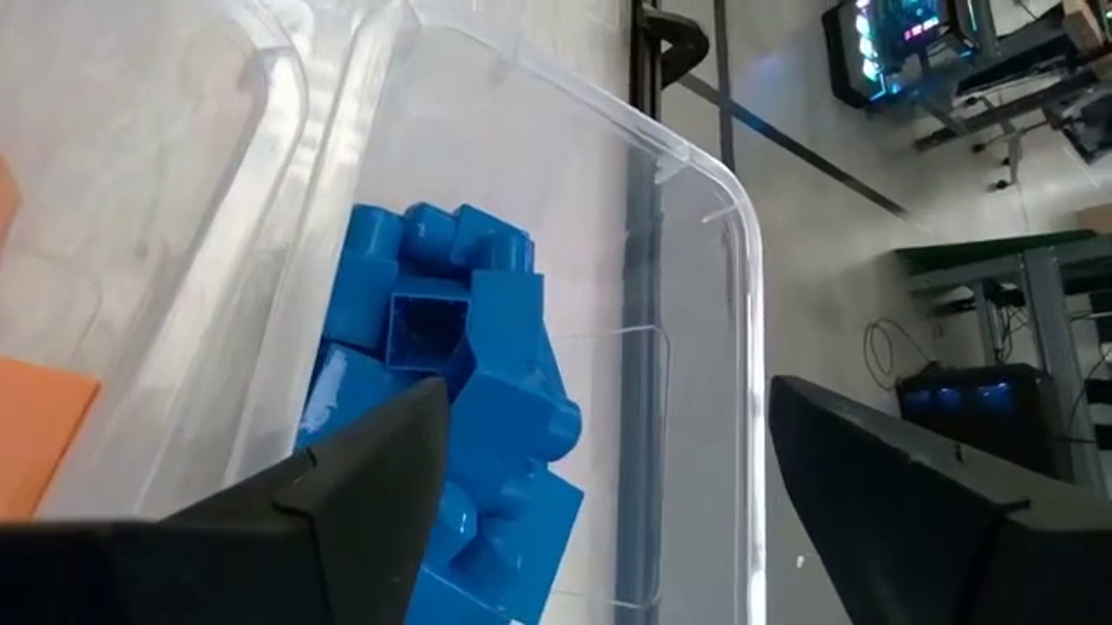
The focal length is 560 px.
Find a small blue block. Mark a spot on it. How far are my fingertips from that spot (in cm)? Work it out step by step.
Where the fingertips would meet: at (608, 409), depth ≈ 10.9 cm
Small blue block: at (430, 301), depth ≈ 23.5 cm
Ahead = object depth - fingertip depth = 23.5 - 10.9 = 12.6 cm
Right of the fingertips ≈ -6.2 cm
Down from the fingertips ≈ -2.4 cm
Straight-line distance = √(ahead² + right² + down²) = √(12.6² + (-6.2)² + (-2.4)²) = 14.2 cm
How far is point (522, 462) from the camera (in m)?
0.222
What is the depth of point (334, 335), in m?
0.226
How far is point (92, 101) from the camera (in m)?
0.247
